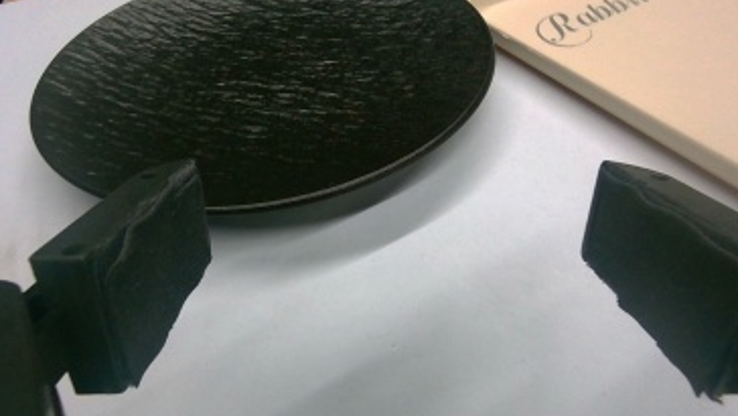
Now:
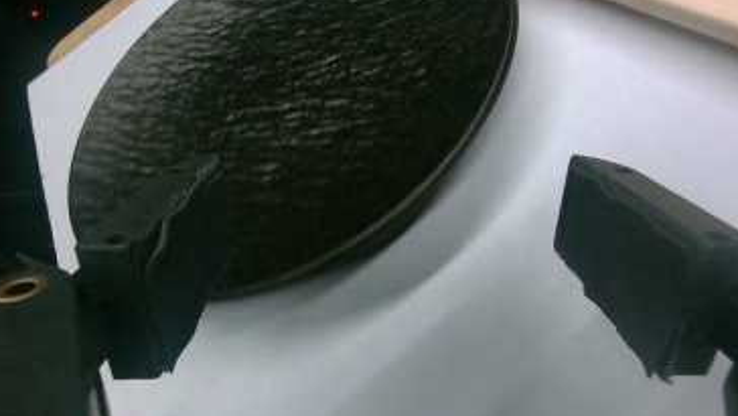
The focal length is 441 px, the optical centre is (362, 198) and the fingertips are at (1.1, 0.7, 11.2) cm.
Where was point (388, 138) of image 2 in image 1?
[375, 126]
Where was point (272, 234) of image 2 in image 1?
[256, 176]
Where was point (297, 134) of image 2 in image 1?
[287, 110]
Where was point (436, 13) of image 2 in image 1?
[427, 50]
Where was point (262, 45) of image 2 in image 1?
[263, 37]
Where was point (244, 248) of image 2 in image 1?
[224, 180]
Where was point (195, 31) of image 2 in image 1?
[199, 8]
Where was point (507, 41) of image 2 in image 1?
[485, 78]
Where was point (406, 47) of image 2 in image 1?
[397, 69]
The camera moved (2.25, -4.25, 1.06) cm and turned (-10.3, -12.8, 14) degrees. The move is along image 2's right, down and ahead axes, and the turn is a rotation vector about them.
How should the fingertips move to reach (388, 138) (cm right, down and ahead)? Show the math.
Same point in image 1: (375, 126)
Lens distortion: small
Corrected for the turn = (375, 126) rotated by (10.3, 12.8, -14) degrees = (449, 25)
Shift in y = 25 - 138 = -113 px
Pixels from centre = 25 - 198 = -173 px
Depth = (focal length * move down - pixels from centre * move ahead) / shift = (441 * (-4.25) - (-173) * 1.06) / (-113) = (-1874.25 - (-183.38)) / (-113) = -1690.87 / (-113) = 15.0 cm
Right of the camera = (x - centre x) * depth / focal length = (388 - 362) * 15.0 / 441 = 0.9 cm
Down from the camera = (y - centre y) * depth / focal length = (138 - 198) * 15.0 / 441 = -2.0 cm
Offset = (right, down, depth) - fingertips = (0.9, -2.0, 15.0) - (1.1, 0.7, 11.2) = (-0.2, -2.7, 3.8) cm
Would closing now pinch that exact spot? no
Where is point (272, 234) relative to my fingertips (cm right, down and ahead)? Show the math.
Same point in image 1: (256, 176)
Lens distortion: small
Corrected for the turn = (256, 176) rotated by (10.3, 12.8, -14) degrees = (343, 112)
Shift in y = 112 - 234 = -122 px
Pixels from centre = 112 - 198 = -86 px
Depth = (focal length * move down - pixels from centre * move ahead) / shift = (441 * (-4.25) - (-86) * 1.06) / (-122) = (-1874.25 - (-91.16)) / (-122) = -1783.09 / (-122) = 14.6 cm
Right of the camera = (x - centre x) * depth / focal length = (272 - 362) * 14.6 / 441 = -3.0 cm
Down from the camera = (y - centre y) * depth / focal length = (234 - 198) * 14.6 / 441 = 1.2 cm
Offset = (right, down, depth) - fingertips = (-3.0, 1.2, 14.6) - (1.1, 0.7, 11.2) = (-4.1, 0.5, 3.4) cm
Would closing now pinch that exact spot? no
